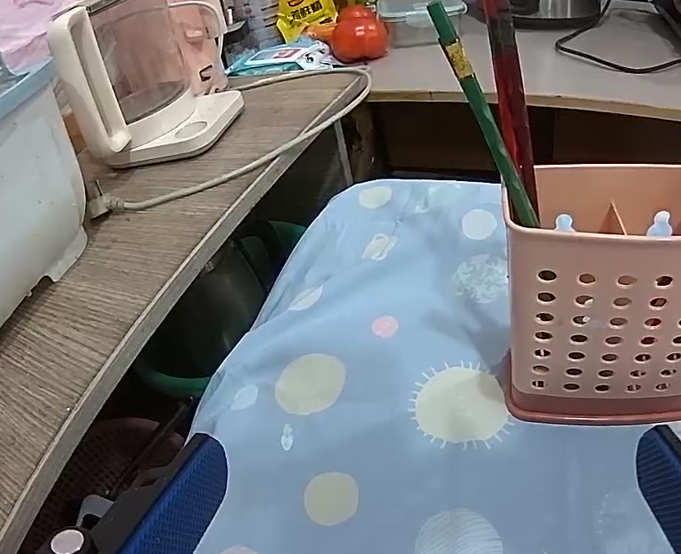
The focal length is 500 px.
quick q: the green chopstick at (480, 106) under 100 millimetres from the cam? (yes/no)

no

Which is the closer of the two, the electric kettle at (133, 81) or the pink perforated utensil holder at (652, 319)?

pink perforated utensil holder

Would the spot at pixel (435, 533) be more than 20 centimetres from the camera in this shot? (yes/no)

yes

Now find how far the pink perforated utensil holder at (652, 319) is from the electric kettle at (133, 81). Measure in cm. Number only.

56.9

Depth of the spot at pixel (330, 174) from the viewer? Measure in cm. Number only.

76.4

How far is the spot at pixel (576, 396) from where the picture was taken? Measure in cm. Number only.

26.9

